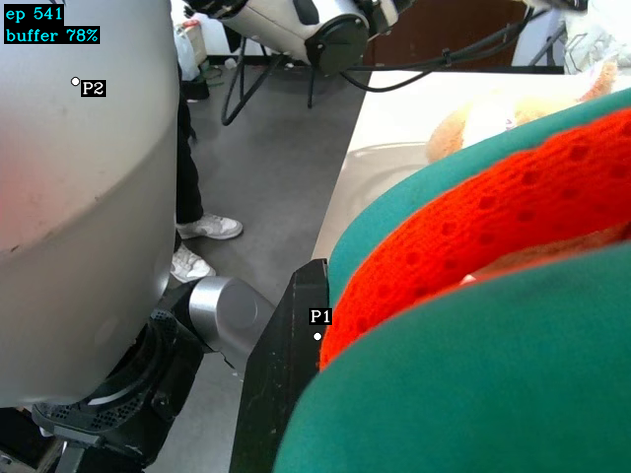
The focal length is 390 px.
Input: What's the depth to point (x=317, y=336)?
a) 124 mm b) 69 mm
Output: b
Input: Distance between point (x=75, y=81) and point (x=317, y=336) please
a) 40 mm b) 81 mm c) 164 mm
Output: b
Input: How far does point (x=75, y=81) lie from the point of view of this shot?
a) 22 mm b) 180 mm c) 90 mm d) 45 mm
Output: c
